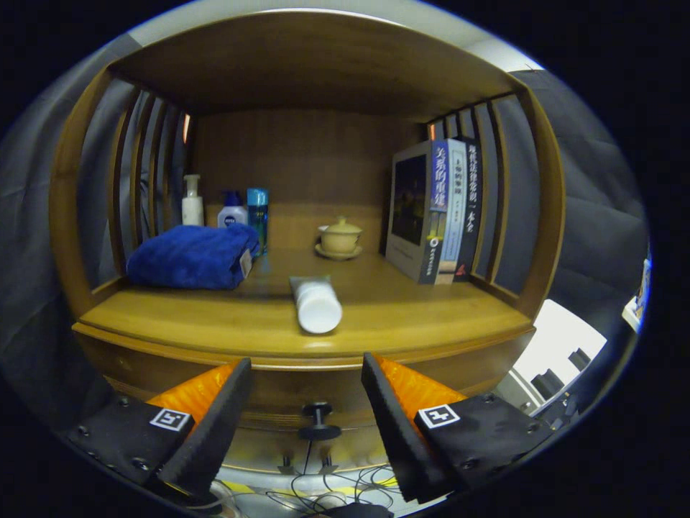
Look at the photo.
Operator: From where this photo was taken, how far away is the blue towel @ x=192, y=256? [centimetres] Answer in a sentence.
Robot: That's 24.3 centimeters.
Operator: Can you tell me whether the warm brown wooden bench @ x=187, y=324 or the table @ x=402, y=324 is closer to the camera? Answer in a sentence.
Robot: The warm brown wooden bench is closer to the camera.
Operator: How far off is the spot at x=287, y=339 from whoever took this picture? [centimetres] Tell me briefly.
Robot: Roughly 18.6 centimeters.
